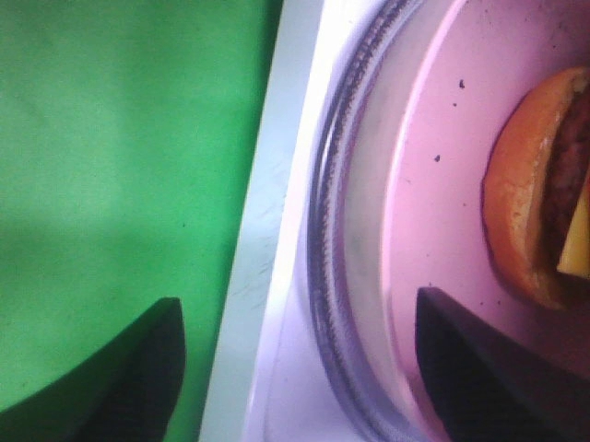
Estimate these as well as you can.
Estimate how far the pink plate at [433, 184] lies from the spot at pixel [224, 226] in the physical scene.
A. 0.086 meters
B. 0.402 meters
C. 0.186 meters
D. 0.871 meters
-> A
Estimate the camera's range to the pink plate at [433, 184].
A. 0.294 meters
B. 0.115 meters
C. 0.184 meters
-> C
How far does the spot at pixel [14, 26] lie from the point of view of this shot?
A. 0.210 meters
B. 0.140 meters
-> B
